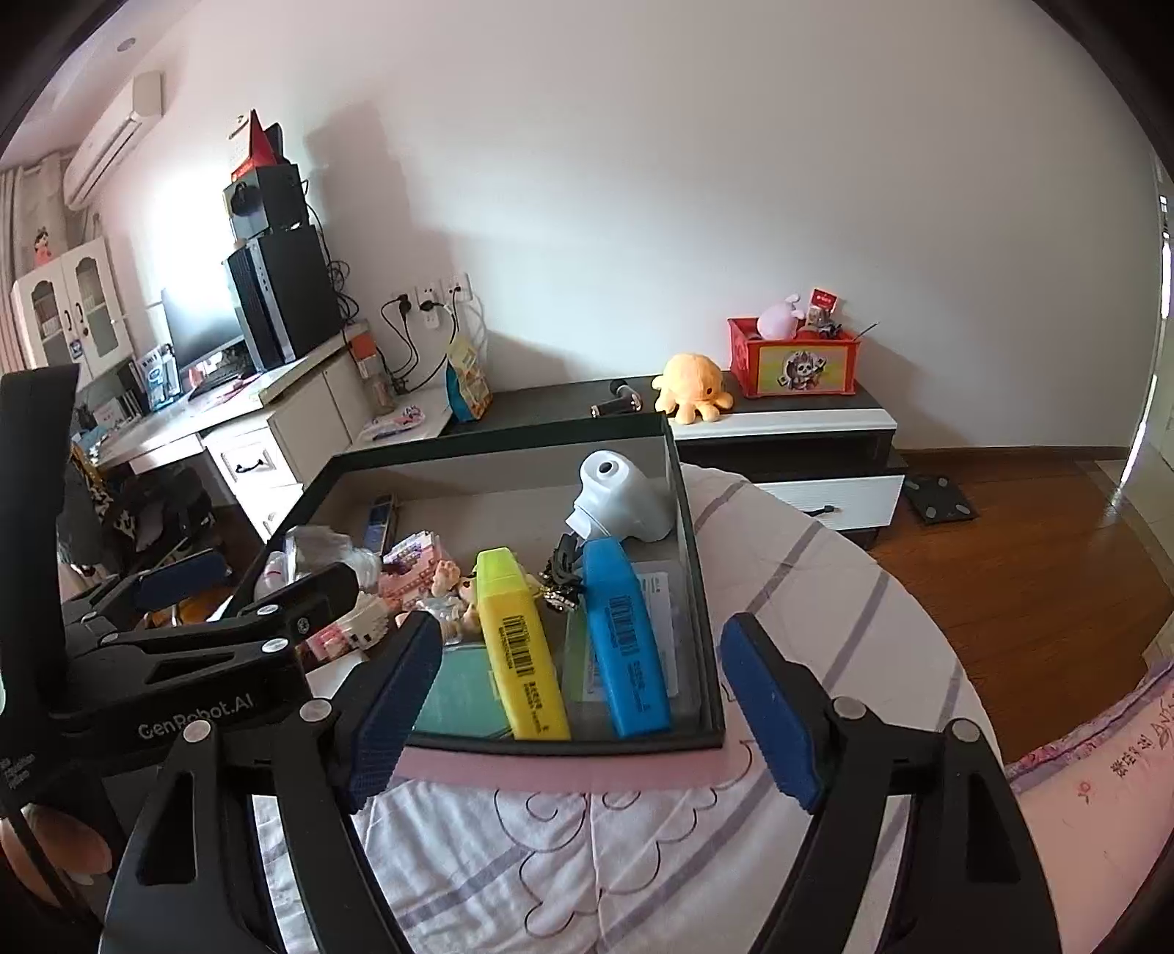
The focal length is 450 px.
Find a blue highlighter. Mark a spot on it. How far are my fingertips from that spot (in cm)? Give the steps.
Where the fingertips would meet: pixel (581, 627), depth: about 12.9 cm
Blue highlighter: pixel (625, 654), depth: about 17.4 cm
Forward = object depth - fingertip depth = 17.4 - 12.9 = 4.5 cm
Right of the fingertips: about 1.8 cm
Down from the fingertips: about 2.4 cm
Straight-line distance = sqrt(forward^2 + right^2 + down^2) = sqrt(4.5^2 + 1.8^2 + 2.4^2) = 5.4 cm
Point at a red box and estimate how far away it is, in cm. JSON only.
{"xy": [800, 365], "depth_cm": 102.8}
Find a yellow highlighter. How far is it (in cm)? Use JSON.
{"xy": [515, 641], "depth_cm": 18.4}
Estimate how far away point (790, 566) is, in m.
0.25
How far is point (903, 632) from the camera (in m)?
0.20
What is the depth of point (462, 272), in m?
1.15
